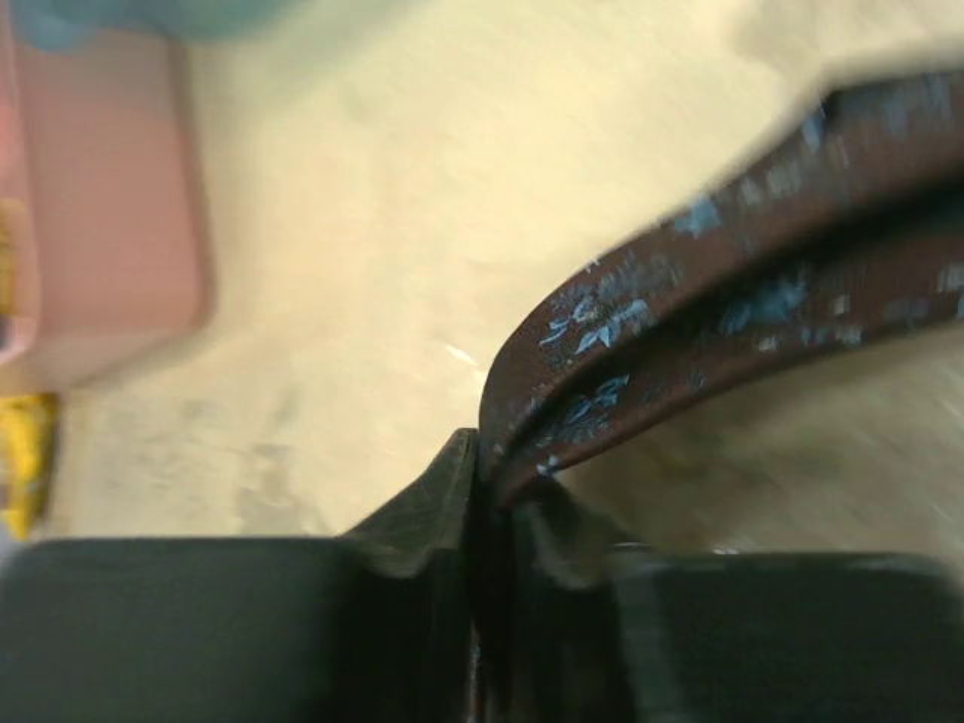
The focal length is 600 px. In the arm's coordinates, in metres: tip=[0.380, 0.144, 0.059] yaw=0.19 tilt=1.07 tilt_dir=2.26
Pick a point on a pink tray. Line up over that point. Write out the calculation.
Pink tray: pixel (98, 192)
Going straight down, the gripper lands at: (580, 429)
Error right in the image: about -0.221 m
Error up in the image: about 0.103 m
Image right, in the arm's axes = (cos(yaw), sin(yaw)) = (cos(0.19), sin(0.19)) = (0.982, 0.189)
Image up, in the arm's axes = (-sin(yaw), cos(yaw)) = (-0.189, 0.982)
Move = error right * image right + error up * image up = -0.221 * (0.982, 0.189) + 0.103 * (-0.189, 0.982) = (-0.236, 0.059) m
Goal = tip + move = (0.380, 0.144) + (-0.236, 0.059) = (0.144, 0.203) m
Length of the move = sqrt((-0.236)^2 + 0.059^2) = 0.243 m
Lined up to begin with (within 0.02 m)? 0.243 >= 0.02, so no
